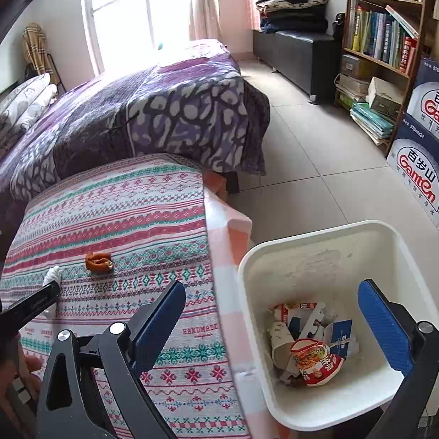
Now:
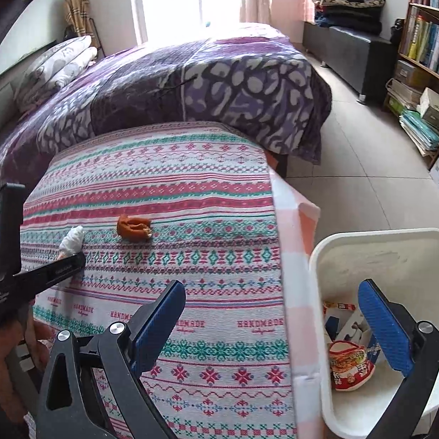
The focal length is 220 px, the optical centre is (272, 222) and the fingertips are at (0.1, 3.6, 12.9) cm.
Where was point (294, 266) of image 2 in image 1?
[224, 277]
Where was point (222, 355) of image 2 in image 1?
[175, 358]
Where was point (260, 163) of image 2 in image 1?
[197, 187]
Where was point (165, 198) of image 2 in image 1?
[120, 233]
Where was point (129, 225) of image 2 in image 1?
[94, 261]
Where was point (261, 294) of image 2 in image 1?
[198, 305]
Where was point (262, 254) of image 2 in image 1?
[197, 270]
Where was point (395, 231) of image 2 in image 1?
[330, 230]
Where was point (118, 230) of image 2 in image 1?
[87, 266]
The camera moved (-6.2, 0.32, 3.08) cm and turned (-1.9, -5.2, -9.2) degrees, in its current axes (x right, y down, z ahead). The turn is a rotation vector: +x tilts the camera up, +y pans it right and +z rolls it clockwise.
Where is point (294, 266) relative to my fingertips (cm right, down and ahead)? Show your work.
Match in image 1: (224, 277)
Lens distortion: small
Corrected for the turn = (224, 277) rotated by (1.9, 5.2, 9.2) degrees = (237, 262)
Disparity in x = 237 - 294 = -57 px
Pixels from centre = 237 - 272 = -35 px
Depth = (focal length × move right - pixels from centre × move ahead) / disparity = (220 × (-6.2) - (-35) × 3.08) / (-57) = (-1364 - (-107.8)) / (-57) = -1256.2 / (-57) = 22.0 cm
Right of the camera = (x - centre x) × depth / focal length = (294 - 272) × 22.0 / 220 = 2.2 cm
Down from the camera = (y - centre y) × depth / focal length = (266 - 222) × 22.0 / 220 = 4.4 cm
From the fingertips = (right, down, depth) - fingertips = (2.2, 4.4, 22.0) - (0.1, 3.6, 12.9) = (2.1, 0.8, 9.1) cm
Between the fingers? no
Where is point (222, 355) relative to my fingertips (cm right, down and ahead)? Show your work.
Match in image 1: (175, 358)
Lens distortion: too large to triangulate
Depth by eye ≈ 16.3 cm
Right of the camera ≈ -4.4 cm
Down from the camera ≈ 11.6 cm
From the fingertips = (right, down, depth) - fingertips = (-4.4, 11.6, 16.3) - (0.1, 3.6, 12.9) = (-4.5, 8.0, 3.4) cm
Between the fingers? no
